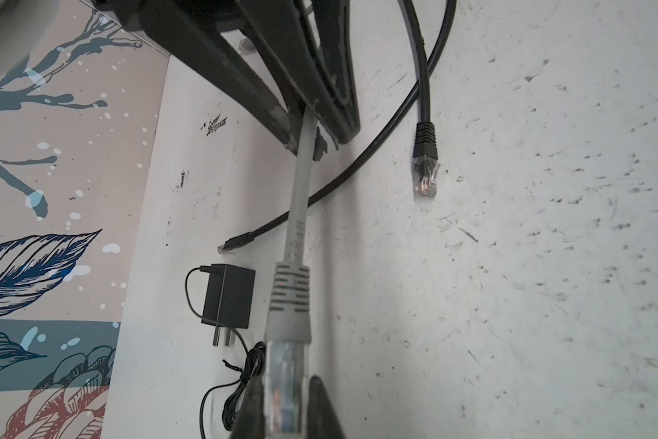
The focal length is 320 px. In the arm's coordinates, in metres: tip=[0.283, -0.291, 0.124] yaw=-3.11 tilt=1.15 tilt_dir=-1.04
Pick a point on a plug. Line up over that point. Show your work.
Plug: pixel (286, 392)
Spot straight below the gripper: (438, 384)
Offset right in the image ≈ 0.012 m (measured parallel to the ground, though from here the point appears left of the landing spot)
Offset up in the image ≈ 0.000 m
Image right, in the arm's axes = (cos(yaw), sin(yaw)) = (cos(-3.11), sin(-3.11)) = (-1.000, -0.032)
Image up, in the arm's axes = (-sin(yaw), cos(yaw)) = (0.032, -1.000)
Move = offset right * image right + offset up * image up = 0.012 * (-1.000, -0.032) + 0.000 * (0.032, -1.000) = (-0.012, 0.000) m
Goal = tip + move = (0.283, -0.291) + (-0.012, 0.000) = (0.271, -0.291) m
Distance to move = sqrt((-0.012)^2 + 0.000^2) = 0.012 m
Lined up before the move (within 0.02 m)? 0.012 < 0.02, so yes
